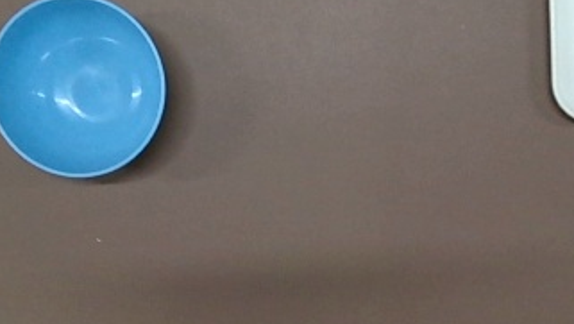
Would the blue bowl seen at <75, 76> get closer to the centre if the camera's view shifted left?
(A) yes
(B) no
A
To blur out the blue bowl seen at <75, 76> for privacy, which half of the image can stay sharp, left or right?
(A) right
(B) left
A
